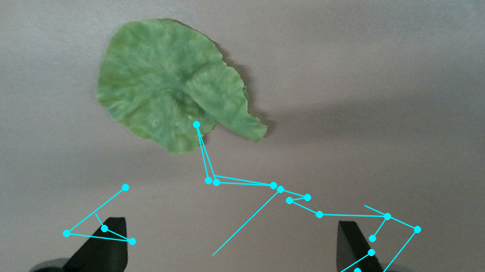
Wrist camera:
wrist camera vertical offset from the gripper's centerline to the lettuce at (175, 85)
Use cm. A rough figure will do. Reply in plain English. Offset is 6 centimetres up.
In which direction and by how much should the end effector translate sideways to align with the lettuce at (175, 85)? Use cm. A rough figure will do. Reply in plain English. Something like 6 centimetres left.
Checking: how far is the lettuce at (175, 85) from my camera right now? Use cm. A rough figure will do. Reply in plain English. 30 centimetres or so.
